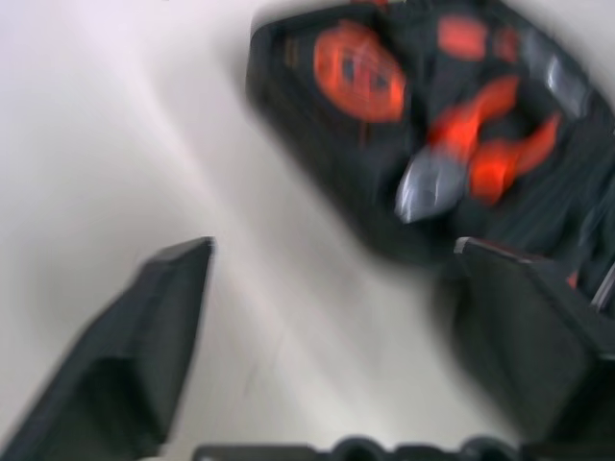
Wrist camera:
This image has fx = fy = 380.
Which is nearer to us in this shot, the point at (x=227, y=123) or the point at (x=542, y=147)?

point at (x=227, y=123)

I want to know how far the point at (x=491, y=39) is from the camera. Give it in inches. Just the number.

9.4

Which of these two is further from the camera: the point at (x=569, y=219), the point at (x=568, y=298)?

point at (x=569, y=219)

